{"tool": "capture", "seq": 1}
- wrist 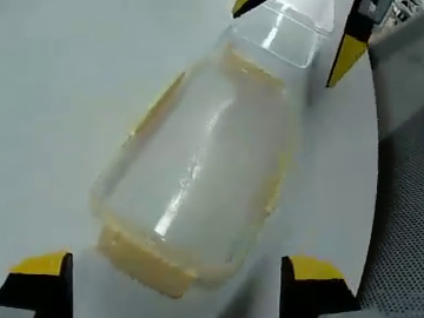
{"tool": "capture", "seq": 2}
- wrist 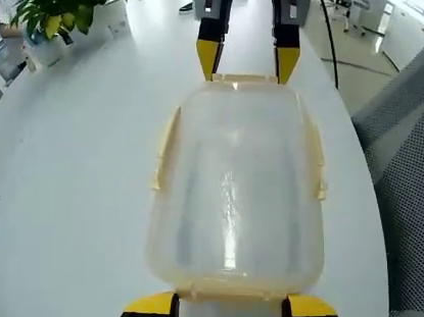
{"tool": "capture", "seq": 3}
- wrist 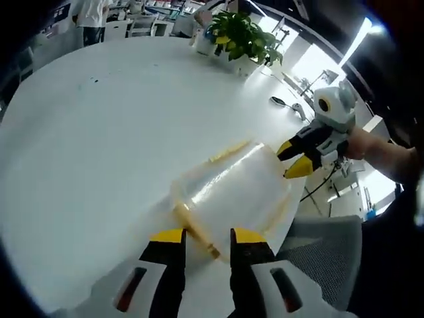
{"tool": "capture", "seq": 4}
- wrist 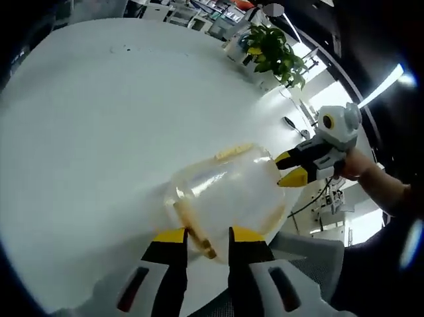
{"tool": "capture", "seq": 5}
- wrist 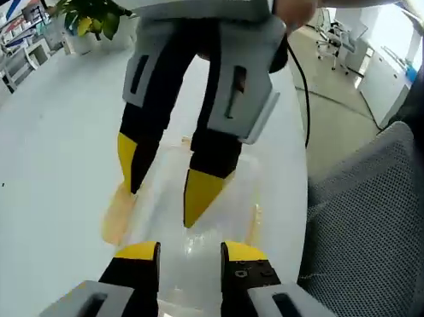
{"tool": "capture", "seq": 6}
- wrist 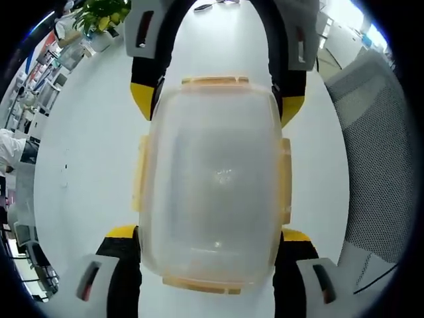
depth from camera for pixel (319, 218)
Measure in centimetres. 13.9 cm.
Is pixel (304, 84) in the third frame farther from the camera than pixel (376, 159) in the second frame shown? Yes.
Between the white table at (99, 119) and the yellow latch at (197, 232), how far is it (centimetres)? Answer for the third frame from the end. 21.4 cm.
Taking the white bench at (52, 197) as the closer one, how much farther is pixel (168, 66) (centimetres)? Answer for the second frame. 12.0 cm.
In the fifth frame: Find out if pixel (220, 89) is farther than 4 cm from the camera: Yes.
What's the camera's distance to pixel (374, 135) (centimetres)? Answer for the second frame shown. 23.0 cm.
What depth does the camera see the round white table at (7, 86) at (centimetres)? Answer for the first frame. 17.5 cm.
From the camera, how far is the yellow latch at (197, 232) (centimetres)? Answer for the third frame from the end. 11.5 cm.
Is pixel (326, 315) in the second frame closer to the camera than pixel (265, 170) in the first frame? Yes.
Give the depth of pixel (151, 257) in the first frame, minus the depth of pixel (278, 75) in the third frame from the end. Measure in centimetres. -33.1 cm.
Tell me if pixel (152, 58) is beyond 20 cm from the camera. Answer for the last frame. No.
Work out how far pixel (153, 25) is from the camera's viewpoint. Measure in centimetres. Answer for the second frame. 54.5 cm.
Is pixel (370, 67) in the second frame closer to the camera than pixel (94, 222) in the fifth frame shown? No.
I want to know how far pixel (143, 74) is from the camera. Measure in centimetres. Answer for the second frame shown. 37.3 cm.
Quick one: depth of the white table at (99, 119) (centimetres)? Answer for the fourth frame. 16.1 cm.
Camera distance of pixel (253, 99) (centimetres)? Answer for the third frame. 48.3 cm.
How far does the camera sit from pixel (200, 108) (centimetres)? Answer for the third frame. 32.4 cm.
